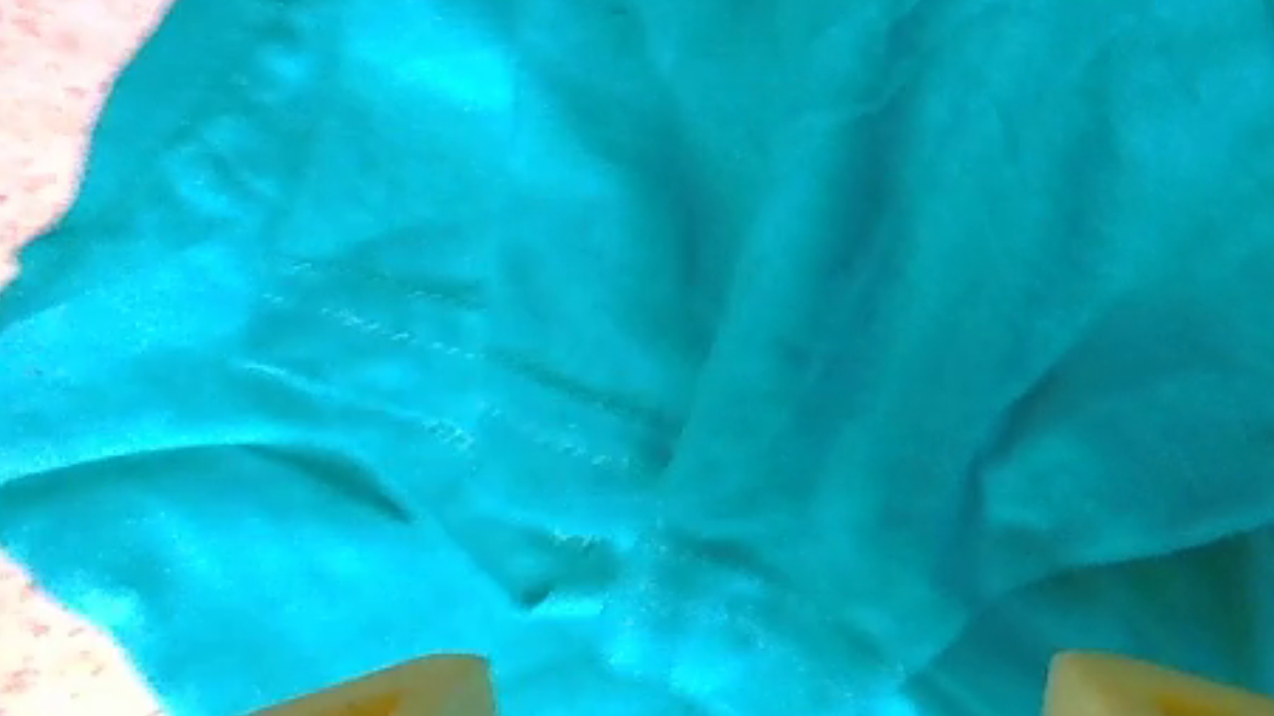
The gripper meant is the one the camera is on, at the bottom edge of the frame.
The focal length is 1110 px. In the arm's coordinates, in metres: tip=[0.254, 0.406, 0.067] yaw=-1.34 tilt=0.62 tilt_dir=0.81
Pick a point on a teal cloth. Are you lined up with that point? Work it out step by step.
Teal cloth: pixel (833, 165)
Spot straight below the gripper: (874, 618)
Error right in the image ≈ -0.002 m
Error up in the image ≈ 0.050 m
Image right, in the arm's axes = (cos(yaw), sin(yaw)) = (cos(-1.34), sin(-1.34)) = (0.229, -0.973)
Image up, in the arm's axes = (-sin(yaw), cos(yaw)) = (0.973, 0.229)
Move = error right × image right + error up × image up = -0.002 × (0.229, -0.973) + 0.050 × (0.973, 0.229) = (0.048, 0.013) m
Goal = tip + move = (0.254, 0.406) + (0.048, 0.013) = (0.302, 0.419) m
Length of the move = √(0.048² + 0.013²) = 0.050 m
Lined up (within 0.02 m)? 0.050 ≥ 0.02, so no
